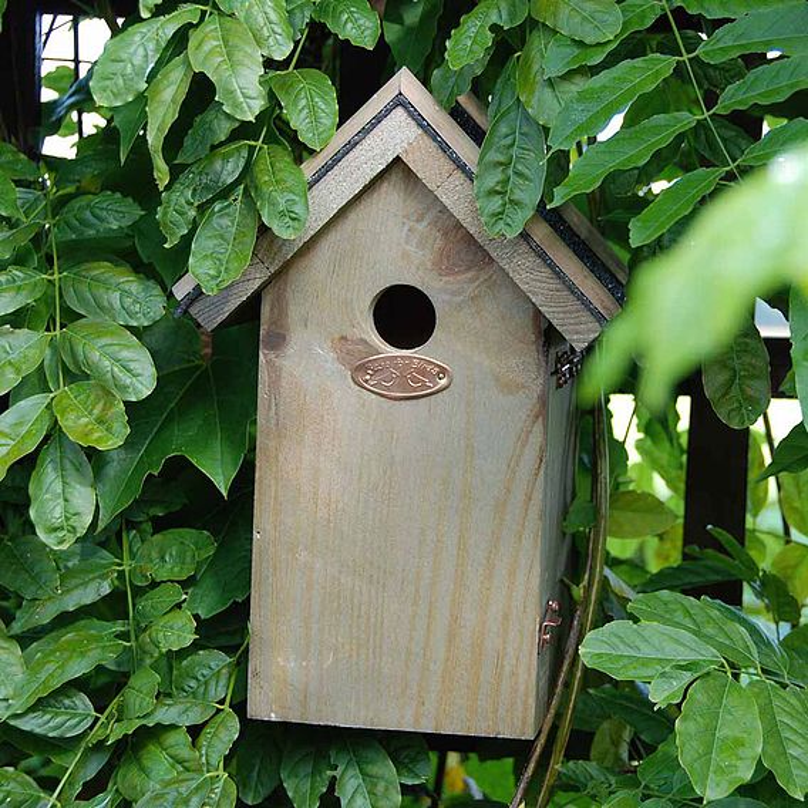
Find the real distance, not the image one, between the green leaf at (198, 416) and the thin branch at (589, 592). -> 20.5 centimetres
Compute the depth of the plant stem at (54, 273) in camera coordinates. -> 88.3 centimetres
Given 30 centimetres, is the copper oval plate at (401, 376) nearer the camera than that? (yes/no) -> no
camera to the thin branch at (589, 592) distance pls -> 90.2 centimetres
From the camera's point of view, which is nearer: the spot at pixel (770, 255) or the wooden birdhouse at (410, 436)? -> the spot at pixel (770, 255)
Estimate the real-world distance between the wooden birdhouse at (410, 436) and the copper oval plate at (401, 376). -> 2.7 centimetres
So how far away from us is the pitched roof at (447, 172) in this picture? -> 80.9 centimetres
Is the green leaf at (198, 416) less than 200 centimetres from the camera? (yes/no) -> yes
